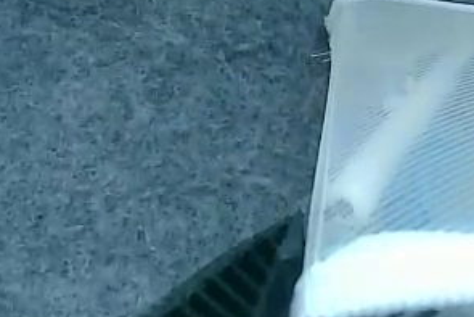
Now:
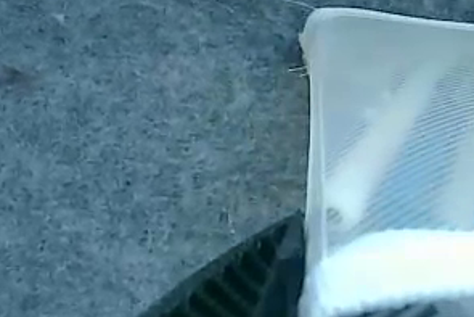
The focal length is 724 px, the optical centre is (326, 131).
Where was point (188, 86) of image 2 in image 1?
[86, 109]
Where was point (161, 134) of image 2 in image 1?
[65, 163]
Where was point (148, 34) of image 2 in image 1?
[37, 64]
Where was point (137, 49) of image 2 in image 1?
[27, 80]
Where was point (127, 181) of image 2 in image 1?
[39, 215]
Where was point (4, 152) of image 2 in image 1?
out of view
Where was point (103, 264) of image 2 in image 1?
[28, 302]
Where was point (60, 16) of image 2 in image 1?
out of view
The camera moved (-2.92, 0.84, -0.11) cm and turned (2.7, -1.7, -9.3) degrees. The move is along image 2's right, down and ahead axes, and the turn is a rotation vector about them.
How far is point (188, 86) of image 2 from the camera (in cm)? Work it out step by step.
In image 1: (86, 109)
Lens distortion: small
Without the rotation = (86, 109) rotated by (-2.7, 1.7, 9.3) degrees = (114, 107)
Parallax in x = 114 - 188 = -74 px
Pixels from centre = 114 - 326 = -212 px
Depth = (focal length · move right - pixels from centre · move ahead) / parallax = (724 · (-2.92) - (-212) · (-0.11)) / (-74) = (-2114.08 - 23.32) / (-74) = -2137.4 / (-74) = 28.9 cm
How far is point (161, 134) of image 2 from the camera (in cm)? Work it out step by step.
In image 1: (65, 163)
Lens distortion: small
Without the rotation = (65, 163) rotated by (-2.7, 1.7, 9.3) degrees = (84, 156)
Parallax in x = 84 - 161 = -77 px
Pixels from centre = 84 - 326 = -242 px
Depth = (focal length · move right - pixels from centre · move ahead) / parallax = (724 · (-2.92) - (-242) · (-0.11)) / (-77) = (-2114.08 - 26.62) / (-77) = -2140.7 / (-77) = 27.8 cm
